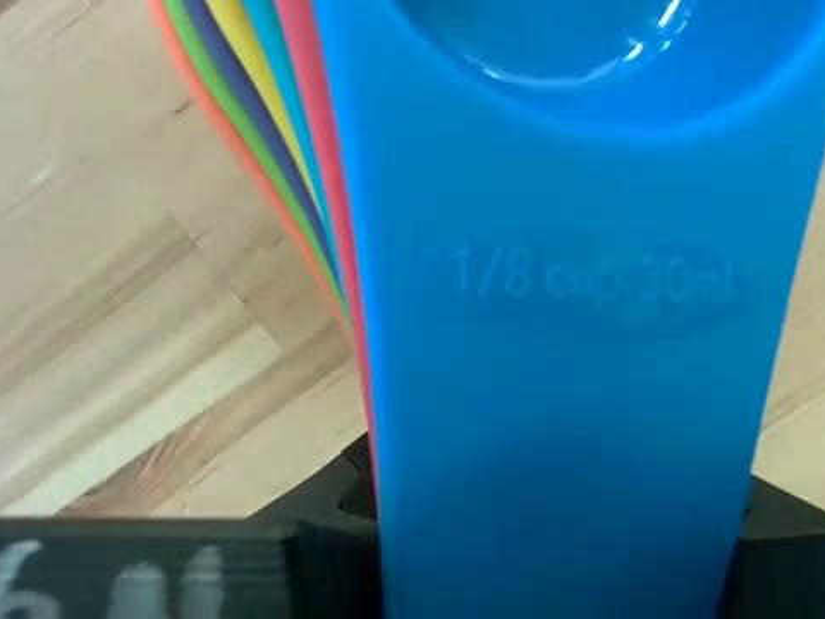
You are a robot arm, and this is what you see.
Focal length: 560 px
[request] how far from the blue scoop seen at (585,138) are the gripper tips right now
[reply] From the end effector fingertips to the blue scoop seen at (585,138) it is 7.4 centimetres.
